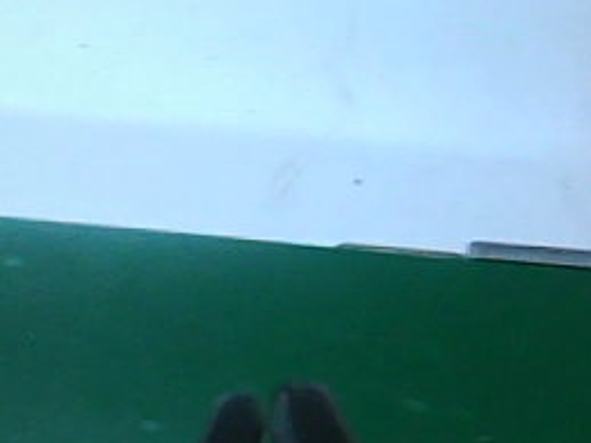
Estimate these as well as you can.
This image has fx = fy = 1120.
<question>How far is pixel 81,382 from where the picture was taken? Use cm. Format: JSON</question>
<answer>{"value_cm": 26.5}</answer>
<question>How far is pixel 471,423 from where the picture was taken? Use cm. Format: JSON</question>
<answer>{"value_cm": 26.2}</answer>
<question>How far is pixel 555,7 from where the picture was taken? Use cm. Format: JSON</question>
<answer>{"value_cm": 40.0}</answer>
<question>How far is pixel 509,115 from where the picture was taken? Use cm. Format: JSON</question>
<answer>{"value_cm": 37.9}</answer>
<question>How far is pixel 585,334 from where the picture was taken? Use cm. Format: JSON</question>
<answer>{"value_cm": 27.2}</answer>
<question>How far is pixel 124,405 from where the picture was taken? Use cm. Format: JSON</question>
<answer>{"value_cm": 26.3}</answer>
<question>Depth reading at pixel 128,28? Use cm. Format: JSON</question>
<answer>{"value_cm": 39.3}</answer>
